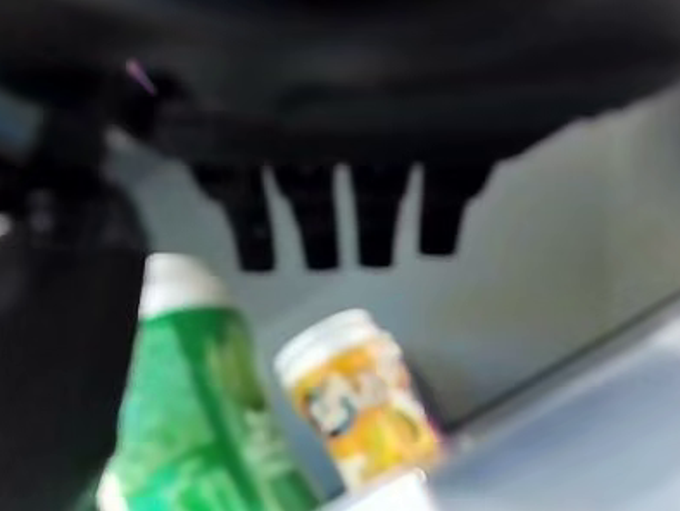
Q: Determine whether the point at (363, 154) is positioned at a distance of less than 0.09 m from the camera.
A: yep
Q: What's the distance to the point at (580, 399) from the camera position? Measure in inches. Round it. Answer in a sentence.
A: Along the camera's viewing axis, the point at (580, 399) is 2 in out.
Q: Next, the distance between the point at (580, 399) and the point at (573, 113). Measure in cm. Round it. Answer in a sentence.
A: The actual distance between the point at (580, 399) and the point at (573, 113) is close to 3 cm.
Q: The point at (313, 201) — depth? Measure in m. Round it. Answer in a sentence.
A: Seen from the camera, the point at (313, 201) lies at a depth of 0.10 m.
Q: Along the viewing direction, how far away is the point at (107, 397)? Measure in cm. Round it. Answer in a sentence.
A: Looking through the camera, the point at (107, 397) is about 6 cm away.
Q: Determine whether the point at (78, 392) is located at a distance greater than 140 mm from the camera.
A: nope
